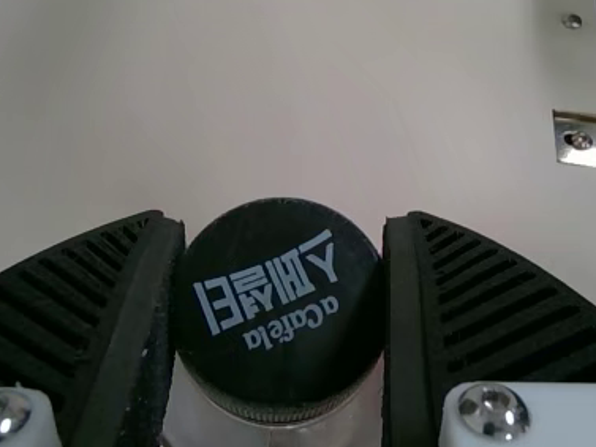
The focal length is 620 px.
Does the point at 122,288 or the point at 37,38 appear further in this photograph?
the point at 37,38

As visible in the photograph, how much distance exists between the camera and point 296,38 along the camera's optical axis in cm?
39.7

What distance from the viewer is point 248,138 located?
36.4 cm

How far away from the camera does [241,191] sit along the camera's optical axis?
34.9 centimetres

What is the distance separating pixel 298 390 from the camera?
0.108m

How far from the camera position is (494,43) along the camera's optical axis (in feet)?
1.306

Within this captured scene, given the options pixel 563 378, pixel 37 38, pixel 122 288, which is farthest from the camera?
pixel 37 38

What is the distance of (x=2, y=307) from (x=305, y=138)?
11.07 inches

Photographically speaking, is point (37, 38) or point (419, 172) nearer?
point (419, 172)

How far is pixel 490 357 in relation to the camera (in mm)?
86

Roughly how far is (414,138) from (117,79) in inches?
7.33

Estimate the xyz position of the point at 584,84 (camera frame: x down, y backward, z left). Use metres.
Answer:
(-0.090, -0.385, -0.186)

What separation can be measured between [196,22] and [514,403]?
377mm

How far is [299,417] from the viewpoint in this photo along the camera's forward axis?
11.5cm

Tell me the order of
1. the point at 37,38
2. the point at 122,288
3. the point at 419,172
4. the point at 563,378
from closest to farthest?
1. the point at 563,378
2. the point at 122,288
3. the point at 419,172
4. the point at 37,38

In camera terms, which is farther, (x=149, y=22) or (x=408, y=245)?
(x=149, y=22)

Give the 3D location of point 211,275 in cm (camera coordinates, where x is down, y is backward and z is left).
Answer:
(0.9, -11.3, 1.5)

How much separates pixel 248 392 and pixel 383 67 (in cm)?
31.5

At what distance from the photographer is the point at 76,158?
0.356m

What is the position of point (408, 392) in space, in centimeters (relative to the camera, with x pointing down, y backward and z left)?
(2.2, -8.2, -1.4)

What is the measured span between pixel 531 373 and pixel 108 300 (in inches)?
2.51

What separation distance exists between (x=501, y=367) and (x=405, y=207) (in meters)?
0.267

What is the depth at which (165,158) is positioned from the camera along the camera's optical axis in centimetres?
35.7
